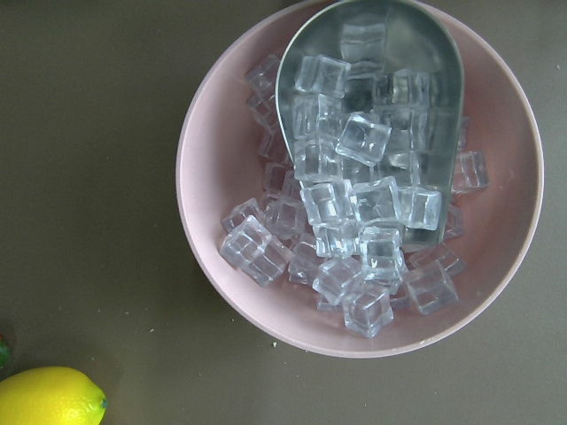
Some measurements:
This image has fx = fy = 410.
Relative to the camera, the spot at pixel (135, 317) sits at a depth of 32.8 cm.
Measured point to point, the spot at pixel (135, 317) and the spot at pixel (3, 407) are 10.0 cm apart.
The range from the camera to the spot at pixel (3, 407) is 27.6 cm.
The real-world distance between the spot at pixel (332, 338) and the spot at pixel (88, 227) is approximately 21.7 cm.
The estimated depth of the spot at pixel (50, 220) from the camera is 33.3 cm.
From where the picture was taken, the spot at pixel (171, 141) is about 32.7 cm away.
